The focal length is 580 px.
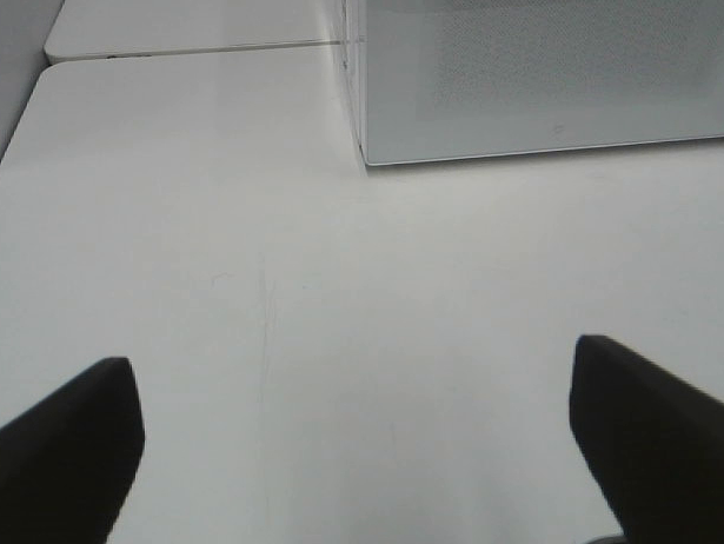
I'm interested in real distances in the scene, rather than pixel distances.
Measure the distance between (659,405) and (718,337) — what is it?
39.5 cm

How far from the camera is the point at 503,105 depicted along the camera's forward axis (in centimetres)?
48.9

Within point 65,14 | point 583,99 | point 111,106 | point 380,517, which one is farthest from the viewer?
point 65,14

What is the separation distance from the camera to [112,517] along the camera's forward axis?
0.111m

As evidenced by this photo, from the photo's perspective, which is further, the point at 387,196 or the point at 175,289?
the point at 387,196

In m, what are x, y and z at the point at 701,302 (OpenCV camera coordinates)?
(0.256, 0.022, 0.446)

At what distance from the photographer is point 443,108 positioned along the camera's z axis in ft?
1.585

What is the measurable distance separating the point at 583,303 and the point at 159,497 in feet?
1.058

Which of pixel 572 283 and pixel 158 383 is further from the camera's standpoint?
pixel 572 283

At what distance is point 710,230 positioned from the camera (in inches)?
19.51

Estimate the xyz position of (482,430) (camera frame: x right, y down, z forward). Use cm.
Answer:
(7.7, 10.2, 38.1)

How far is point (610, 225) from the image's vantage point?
0.500 m

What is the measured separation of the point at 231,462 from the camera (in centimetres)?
36.8

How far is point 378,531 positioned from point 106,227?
0.337 m

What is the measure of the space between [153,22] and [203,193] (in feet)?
1.134

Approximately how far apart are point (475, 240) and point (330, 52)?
339 millimetres

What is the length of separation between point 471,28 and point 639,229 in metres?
0.221

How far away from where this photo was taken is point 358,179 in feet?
1.779

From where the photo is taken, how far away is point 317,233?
1.630 feet

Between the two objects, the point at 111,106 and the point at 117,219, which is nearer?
the point at 117,219

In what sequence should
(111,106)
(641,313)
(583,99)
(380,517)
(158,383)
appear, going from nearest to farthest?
(380,517) → (158,383) → (641,313) → (583,99) → (111,106)

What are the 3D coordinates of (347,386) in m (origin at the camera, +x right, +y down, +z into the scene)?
(-0.010, 0.078, 0.402)

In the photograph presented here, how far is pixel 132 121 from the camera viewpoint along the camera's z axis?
0.602 m
